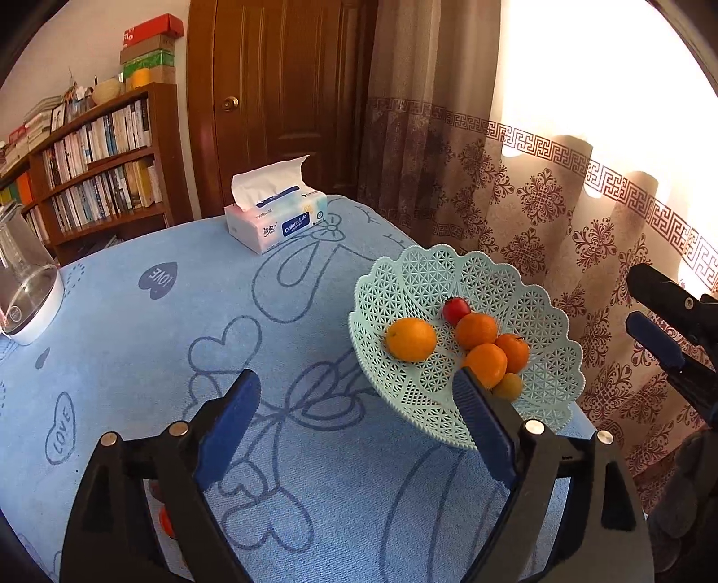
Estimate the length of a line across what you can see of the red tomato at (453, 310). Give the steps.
Real span ≈ 2.8 cm
Opposite edges: (444, 318), (465, 300)
Span in the image = √((465 - 444)² + (318 - 300)²) = 28 px
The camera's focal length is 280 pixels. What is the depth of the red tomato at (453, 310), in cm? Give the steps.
Depth = focal length · real span / span in the image = 280 · 2.8 / 28 = 28.0 cm
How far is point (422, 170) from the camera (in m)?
0.834
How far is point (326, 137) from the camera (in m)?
1.101
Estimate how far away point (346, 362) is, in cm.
23.4
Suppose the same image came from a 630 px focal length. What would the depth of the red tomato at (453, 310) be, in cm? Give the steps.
Depth = focal length · real span / span in the image = 630 · 2.8 / 28 = 63.0 cm
